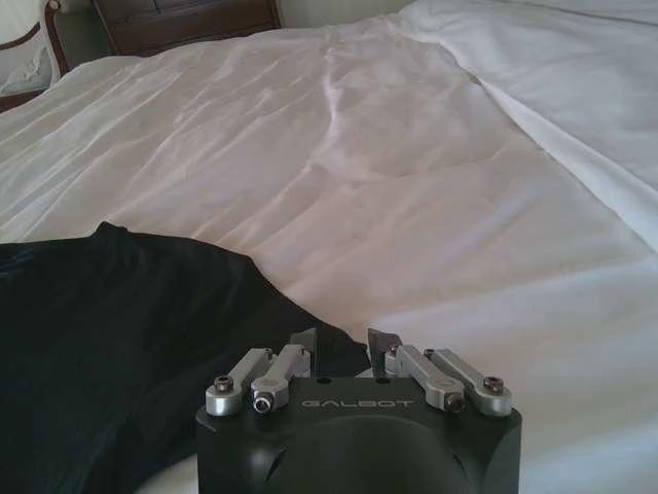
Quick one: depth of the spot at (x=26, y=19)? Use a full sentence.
The spot at (x=26, y=19) is at a depth of 112.0 inches.

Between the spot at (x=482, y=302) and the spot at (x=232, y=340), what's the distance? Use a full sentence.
The actual distance between the spot at (x=482, y=302) and the spot at (x=232, y=340) is close to 6.9 inches.

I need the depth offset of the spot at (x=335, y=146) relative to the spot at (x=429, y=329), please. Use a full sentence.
Along the optical axis, the spot at (x=335, y=146) lies beyond the spot at (x=429, y=329) by 9.7 inches.

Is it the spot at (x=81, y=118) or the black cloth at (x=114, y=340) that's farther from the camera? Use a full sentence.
Of the spot at (x=81, y=118) and the black cloth at (x=114, y=340), the one sitting further away is the spot at (x=81, y=118).

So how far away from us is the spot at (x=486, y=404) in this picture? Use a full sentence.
The distance between the lens and the spot at (x=486, y=404) is 4.7 inches.

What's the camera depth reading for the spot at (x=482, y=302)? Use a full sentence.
Measured from the camera, the spot at (x=482, y=302) is 10.6 inches away.

